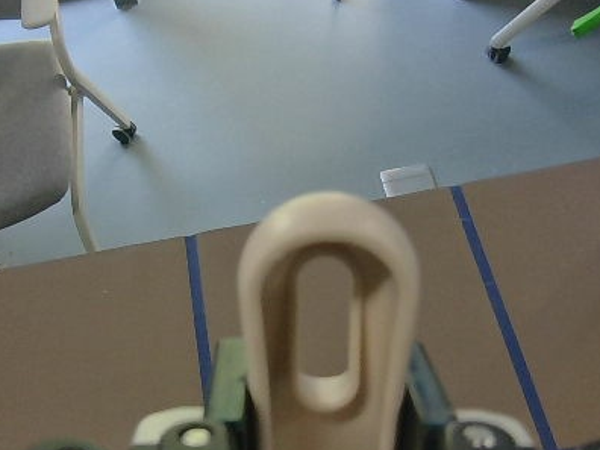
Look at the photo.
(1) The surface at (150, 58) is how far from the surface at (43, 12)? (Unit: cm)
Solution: 88.8
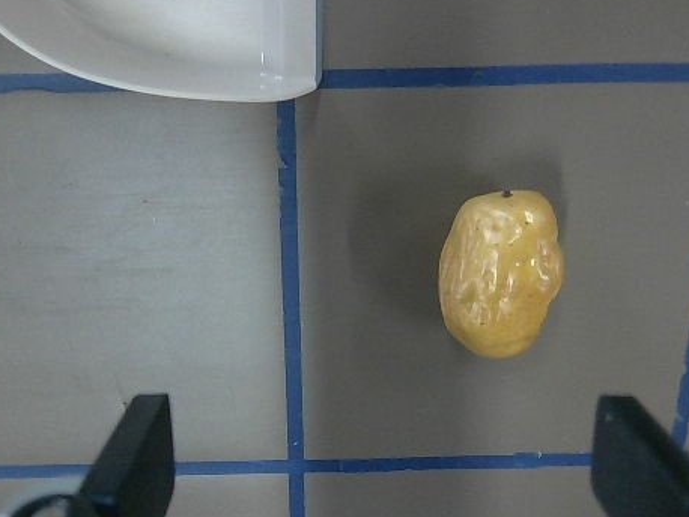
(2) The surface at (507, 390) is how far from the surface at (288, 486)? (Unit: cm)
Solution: 15.7
